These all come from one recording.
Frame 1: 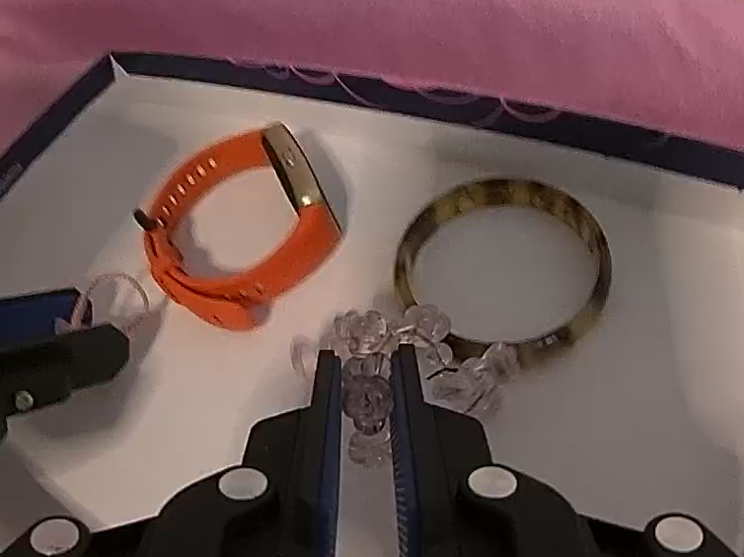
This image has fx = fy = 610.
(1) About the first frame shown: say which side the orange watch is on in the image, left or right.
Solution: left
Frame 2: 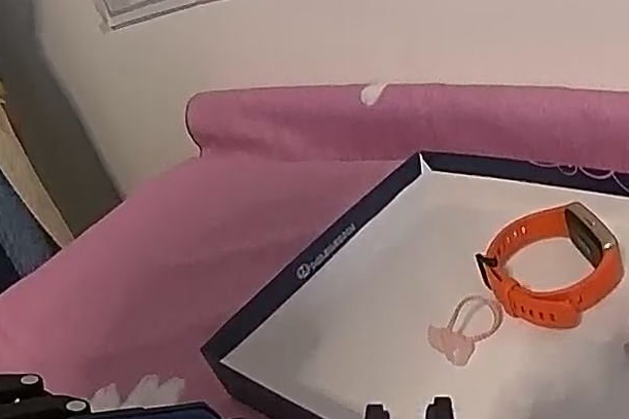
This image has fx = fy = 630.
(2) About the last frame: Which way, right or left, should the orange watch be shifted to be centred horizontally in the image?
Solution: left
